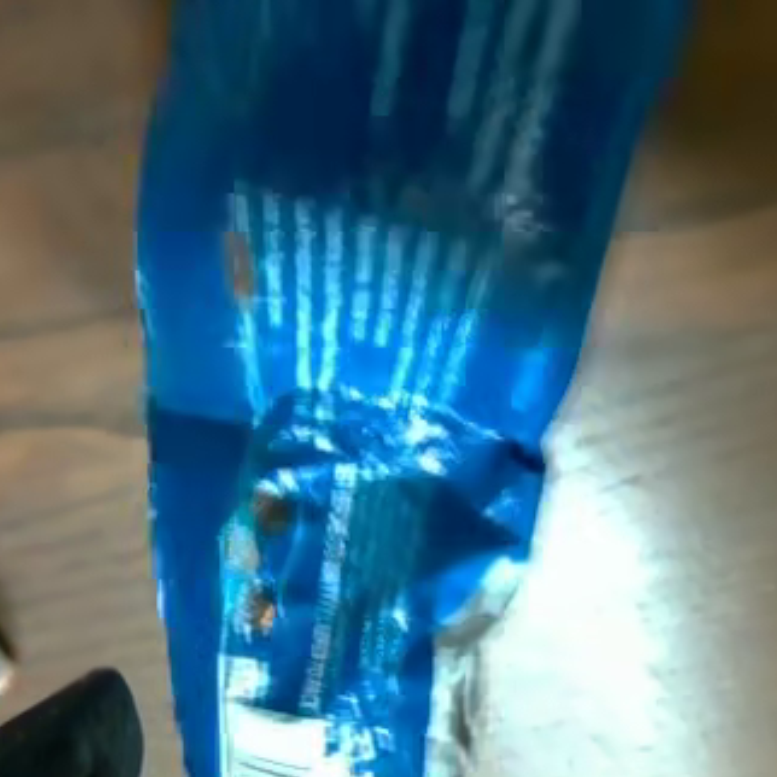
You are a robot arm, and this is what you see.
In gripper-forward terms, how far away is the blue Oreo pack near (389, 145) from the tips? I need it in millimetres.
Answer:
20 mm from the fingertips.
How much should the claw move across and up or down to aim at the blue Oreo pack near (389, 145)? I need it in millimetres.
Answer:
About 12 mm to the left and 64 mm up.
